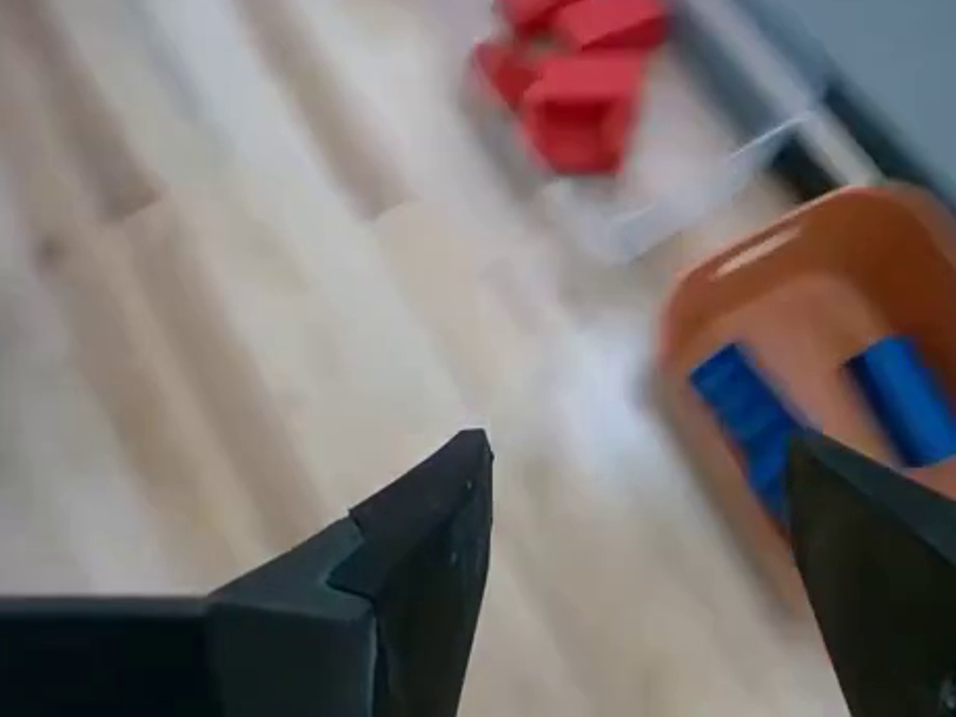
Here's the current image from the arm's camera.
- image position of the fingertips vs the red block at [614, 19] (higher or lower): lower
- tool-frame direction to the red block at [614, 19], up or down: up
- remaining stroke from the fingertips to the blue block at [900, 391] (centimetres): 21.0
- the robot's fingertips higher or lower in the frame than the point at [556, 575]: higher
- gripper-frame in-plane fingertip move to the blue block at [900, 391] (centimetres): 15.5 right, 8.1 down
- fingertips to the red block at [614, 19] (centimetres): 35.6
